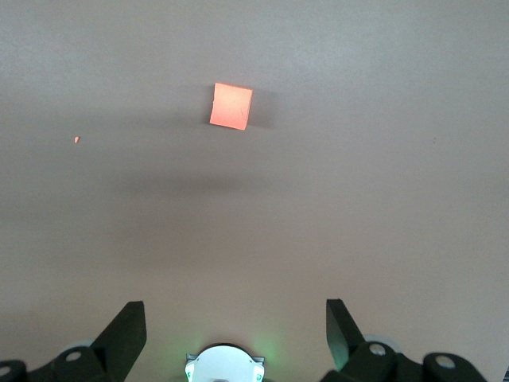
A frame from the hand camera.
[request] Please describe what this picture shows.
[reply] An orange block and a tiny orange fragment lie on a plain greyish surface, with two black gripper fingers and a rounded white part visible along the bottom edge.
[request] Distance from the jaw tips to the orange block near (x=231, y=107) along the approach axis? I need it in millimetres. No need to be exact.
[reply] Approx. 338 mm.
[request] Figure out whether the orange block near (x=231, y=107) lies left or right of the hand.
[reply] Left.
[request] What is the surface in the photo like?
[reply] It is a plain, smooth, greyish surface.
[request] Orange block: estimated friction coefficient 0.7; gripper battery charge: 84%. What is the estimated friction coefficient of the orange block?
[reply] 0.7
